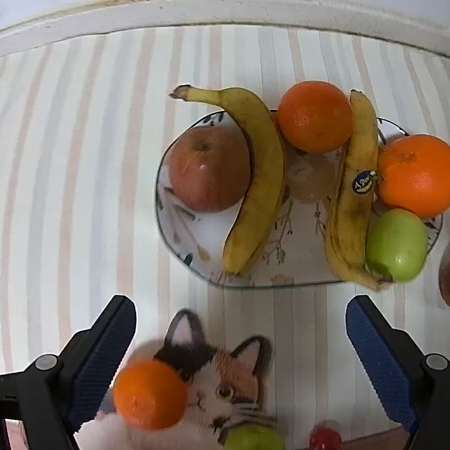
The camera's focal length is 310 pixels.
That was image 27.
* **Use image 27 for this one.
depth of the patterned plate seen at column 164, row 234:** 9.6 inches.
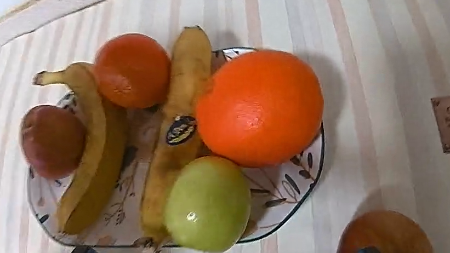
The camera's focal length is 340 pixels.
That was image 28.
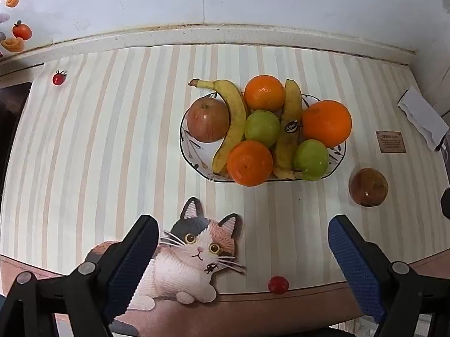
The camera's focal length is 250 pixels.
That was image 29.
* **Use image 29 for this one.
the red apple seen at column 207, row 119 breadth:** 2.6 inches.
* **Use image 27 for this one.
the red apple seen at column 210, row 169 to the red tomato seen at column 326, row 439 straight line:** 10.2 inches.
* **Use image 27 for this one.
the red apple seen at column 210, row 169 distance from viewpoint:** 8.4 inches.
